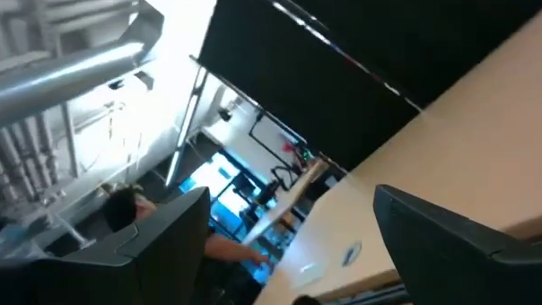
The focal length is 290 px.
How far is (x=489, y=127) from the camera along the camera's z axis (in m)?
0.606

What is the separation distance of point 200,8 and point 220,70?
3.156 m

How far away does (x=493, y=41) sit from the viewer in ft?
2.985

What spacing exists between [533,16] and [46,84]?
3.509 meters

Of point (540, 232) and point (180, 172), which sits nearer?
point (540, 232)

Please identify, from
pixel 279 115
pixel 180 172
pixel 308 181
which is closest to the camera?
pixel 279 115

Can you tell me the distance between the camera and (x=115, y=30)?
145.09 inches

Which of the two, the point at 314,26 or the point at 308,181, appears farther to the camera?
the point at 308,181

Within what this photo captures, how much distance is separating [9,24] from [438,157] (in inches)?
150.55

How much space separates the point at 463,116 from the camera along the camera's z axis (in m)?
0.761

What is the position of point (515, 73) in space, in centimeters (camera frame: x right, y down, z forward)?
(56.7, -18.4, 67.1)

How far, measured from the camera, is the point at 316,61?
1.260 meters

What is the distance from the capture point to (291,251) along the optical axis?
1.369 meters

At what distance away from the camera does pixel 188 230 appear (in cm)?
8.5

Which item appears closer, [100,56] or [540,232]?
[540,232]

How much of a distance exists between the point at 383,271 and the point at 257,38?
1.115 m

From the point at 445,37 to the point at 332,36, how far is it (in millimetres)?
401

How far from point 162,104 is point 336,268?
4.989 m

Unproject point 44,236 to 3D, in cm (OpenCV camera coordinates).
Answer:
(-376.6, 139.5, 491.5)

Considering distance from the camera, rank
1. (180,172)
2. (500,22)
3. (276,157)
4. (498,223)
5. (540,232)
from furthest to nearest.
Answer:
(180,172), (276,157), (500,22), (498,223), (540,232)

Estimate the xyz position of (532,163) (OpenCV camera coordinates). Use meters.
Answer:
(0.385, 0.017, 0.427)

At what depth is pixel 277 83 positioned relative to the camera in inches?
55.69

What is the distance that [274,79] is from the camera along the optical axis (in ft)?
4.631
